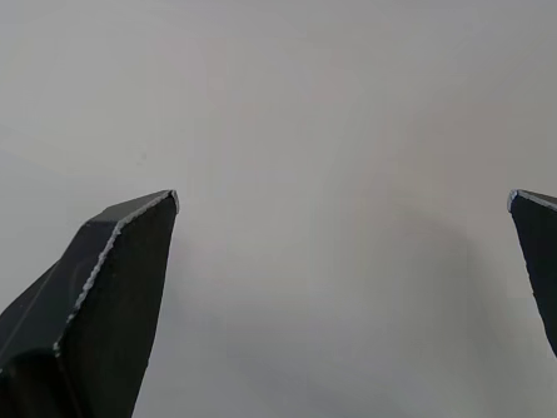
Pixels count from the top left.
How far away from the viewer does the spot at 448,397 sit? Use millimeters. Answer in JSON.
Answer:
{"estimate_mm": 96}
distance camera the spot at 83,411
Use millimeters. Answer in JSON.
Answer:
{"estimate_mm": 65}
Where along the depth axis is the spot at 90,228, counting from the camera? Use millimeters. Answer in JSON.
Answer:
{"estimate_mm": 76}
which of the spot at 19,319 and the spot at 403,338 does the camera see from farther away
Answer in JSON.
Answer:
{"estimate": "spot at 403,338"}
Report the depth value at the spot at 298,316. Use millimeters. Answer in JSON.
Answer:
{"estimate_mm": 115}
